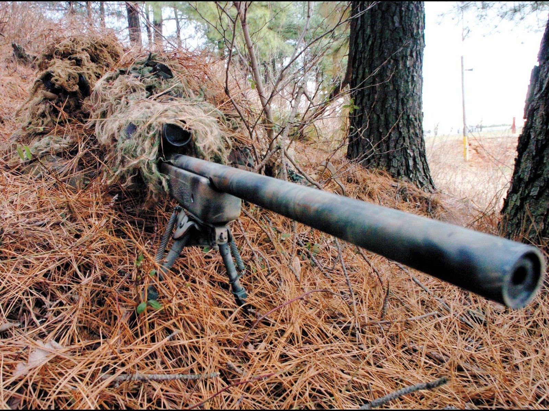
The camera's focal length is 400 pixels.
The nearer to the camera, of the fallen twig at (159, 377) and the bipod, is the fallen twig.
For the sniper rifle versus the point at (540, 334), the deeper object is the point at (540, 334).
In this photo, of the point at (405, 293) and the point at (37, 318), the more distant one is the point at (405, 293).
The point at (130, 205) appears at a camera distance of 78.5 centimetres.
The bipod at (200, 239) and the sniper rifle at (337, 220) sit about 29.8 centimetres from each other.
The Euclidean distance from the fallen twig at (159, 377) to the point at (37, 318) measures 23.5 centimetres.
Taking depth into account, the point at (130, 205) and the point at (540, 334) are 78.7 centimetres apart.
